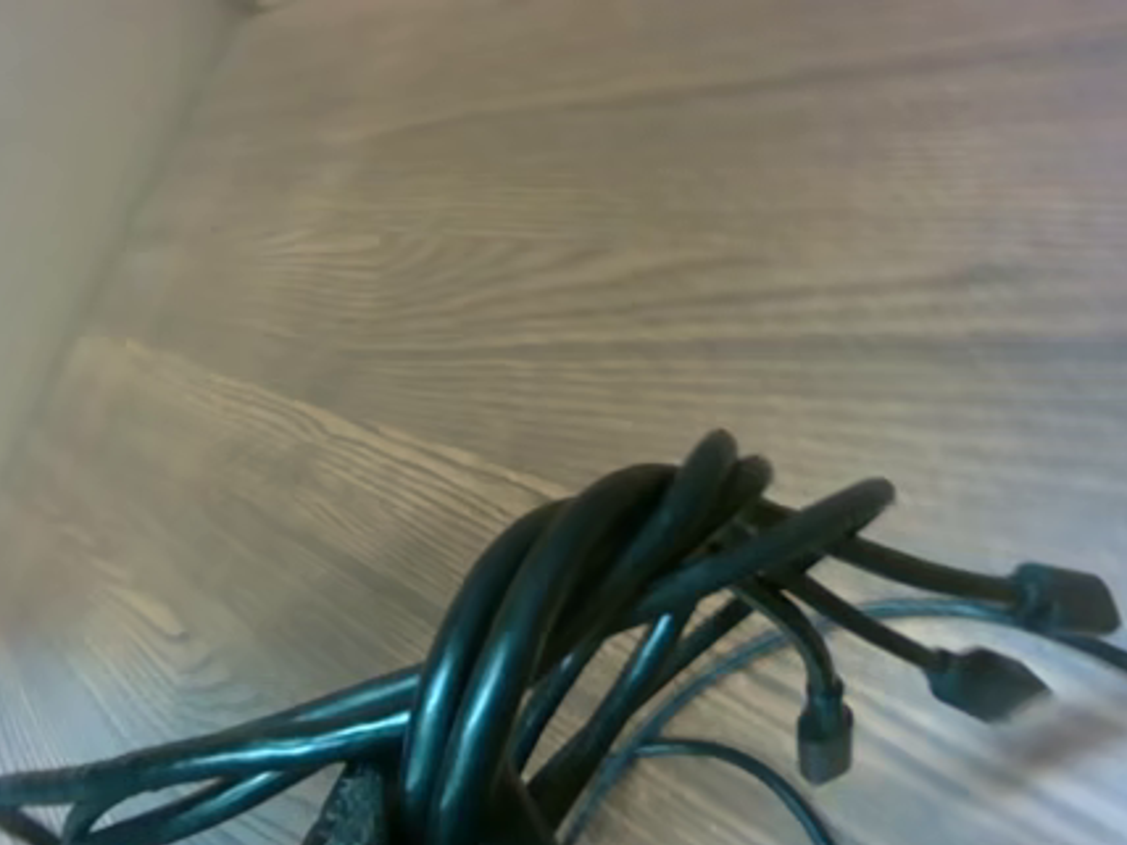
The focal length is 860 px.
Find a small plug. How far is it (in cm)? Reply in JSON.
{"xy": [986, 685], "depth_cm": 23.7}
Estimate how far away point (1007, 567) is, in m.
0.253
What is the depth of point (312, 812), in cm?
40.9
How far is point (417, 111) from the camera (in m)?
0.591
